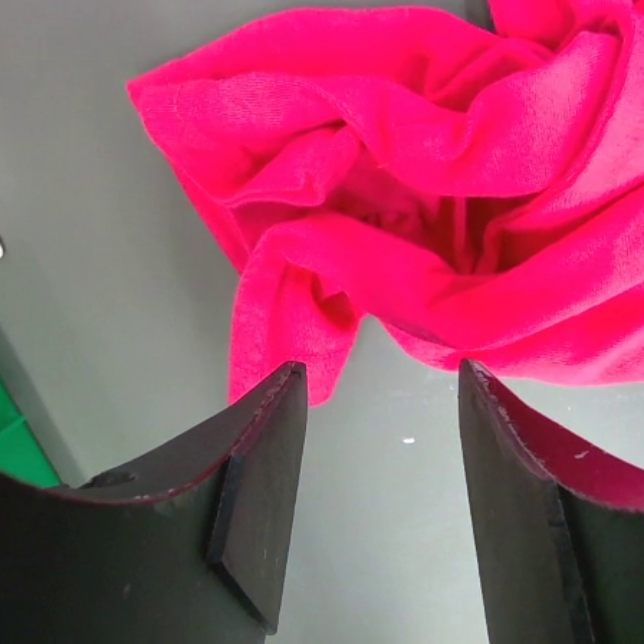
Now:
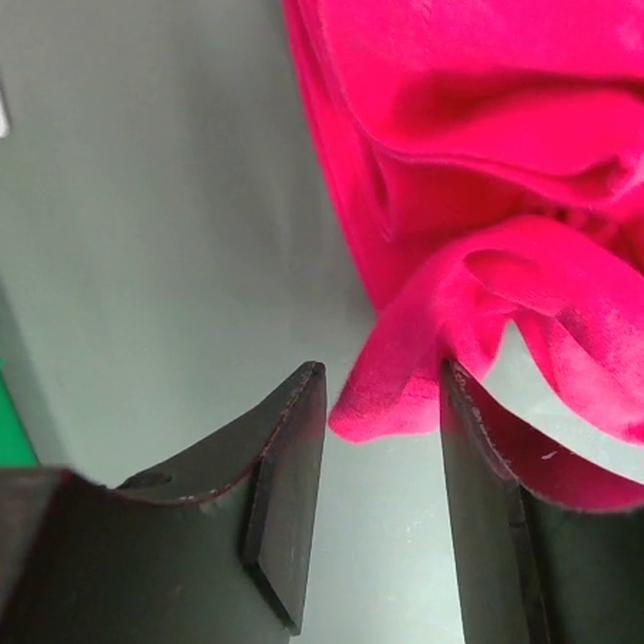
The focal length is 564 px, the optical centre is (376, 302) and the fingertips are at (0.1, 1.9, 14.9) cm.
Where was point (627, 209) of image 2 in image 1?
[408, 202]
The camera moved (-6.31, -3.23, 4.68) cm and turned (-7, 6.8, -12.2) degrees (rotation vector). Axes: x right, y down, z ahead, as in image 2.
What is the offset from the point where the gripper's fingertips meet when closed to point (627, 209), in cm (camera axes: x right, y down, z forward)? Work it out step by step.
Match in image 1: (408, 202)
Lens distortion: small
With the camera's turn undone = (408, 202) rotated by (7, -6.8, 12.2) degrees = (370, 132)
Shift in x = 370 - 627 = -257 px
Pixels from centre = 370 - 376 = -6 px
Depth = (focal length * move right - pixels from centre * move ahead) / shift = (564 * (-6.31) - (-6) * 4.68) / (-257) = (-3558.84 - (-28.08)) / (-257) = -3530.76 / (-257) = 13.7 cm
Right of the camera = (x - centre x) * depth / focal length = (627 - 376) * 13.7 / 564 = 6.1 cm
Down from the camera = (y - centre y) * depth / focal length = (209 - 302) * 13.7 / 564 = -2.3 cm
From the fingertips = (right, down, depth) - fingertips = (6.1, -2.3, 13.7) - (0.1, 1.9, 14.9) = (6.0, -4.2, -1.2) cm
If I closed now, would that point be between the fingertips? no
